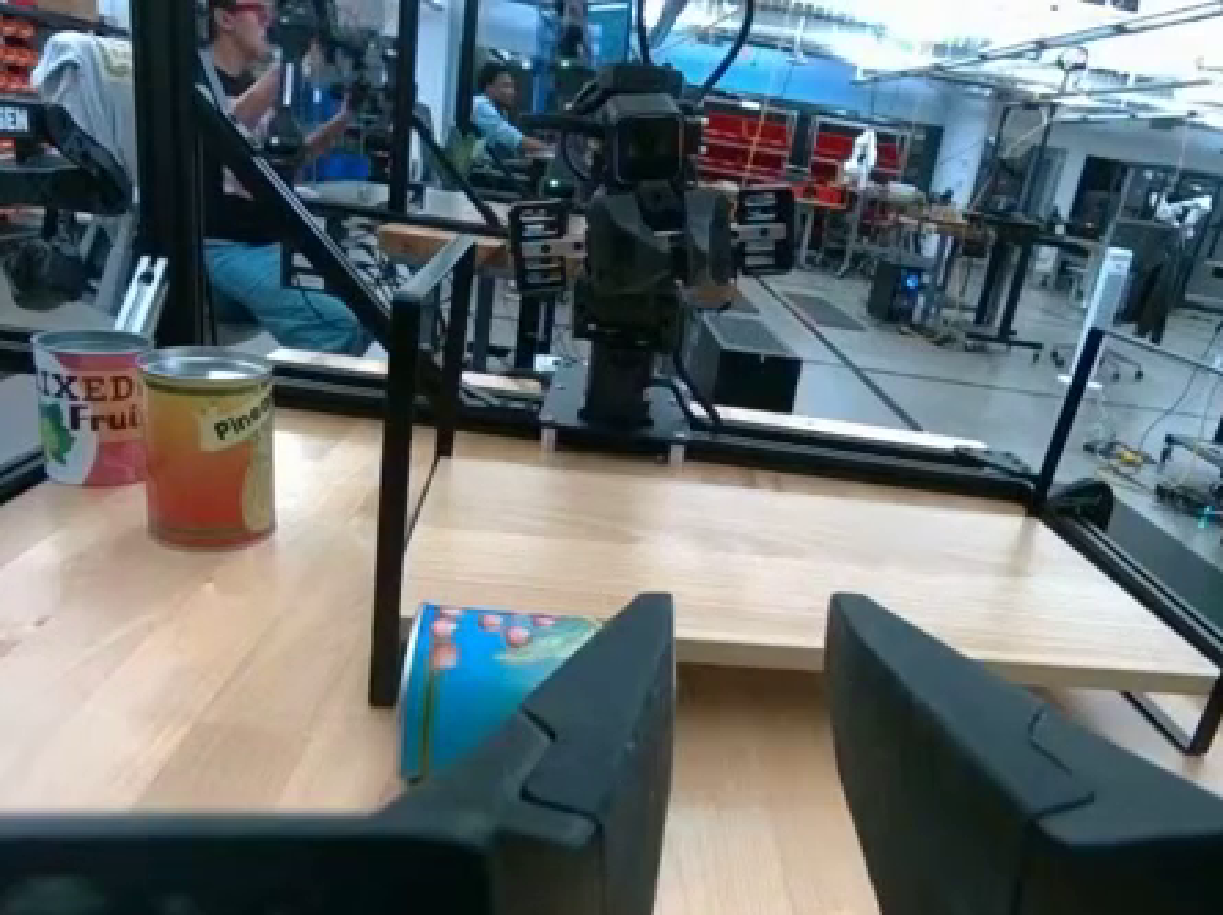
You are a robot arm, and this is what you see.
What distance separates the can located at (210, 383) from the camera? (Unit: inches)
18.1
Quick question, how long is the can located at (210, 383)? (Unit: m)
0.108
